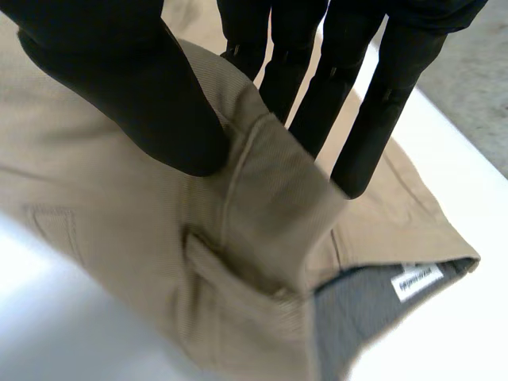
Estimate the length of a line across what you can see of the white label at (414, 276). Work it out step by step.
Actual span ≈ 2.0 cm
Edge pixels: (408, 267), (422, 289)
Apparent span = √((422 - 408)² + (289 - 267)²) = 26 px
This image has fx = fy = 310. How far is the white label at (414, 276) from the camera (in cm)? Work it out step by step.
Depth = focal length × actual span / apparent span = 310 × 2.0 / 26 = 23.8 cm
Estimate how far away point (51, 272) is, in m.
0.163
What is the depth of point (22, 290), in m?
0.156
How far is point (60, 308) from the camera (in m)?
0.158
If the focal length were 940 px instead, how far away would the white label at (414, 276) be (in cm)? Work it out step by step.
Depth = focal length × actual span / apparent span = 940 × 2.0 / 26 = 72.3 cm
